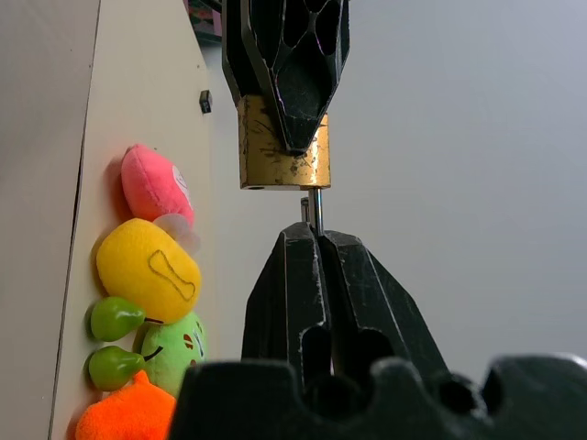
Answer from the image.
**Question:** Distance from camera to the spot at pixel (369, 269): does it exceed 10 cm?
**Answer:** No.

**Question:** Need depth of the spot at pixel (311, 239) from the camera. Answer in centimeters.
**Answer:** 8.4 cm.

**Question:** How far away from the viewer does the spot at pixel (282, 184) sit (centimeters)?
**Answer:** 9.6 cm.

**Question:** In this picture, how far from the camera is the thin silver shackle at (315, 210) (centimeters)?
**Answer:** 9.9 cm.

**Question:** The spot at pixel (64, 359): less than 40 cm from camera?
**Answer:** Yes.

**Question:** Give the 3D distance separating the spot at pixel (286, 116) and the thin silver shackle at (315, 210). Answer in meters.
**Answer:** 0.026 m.

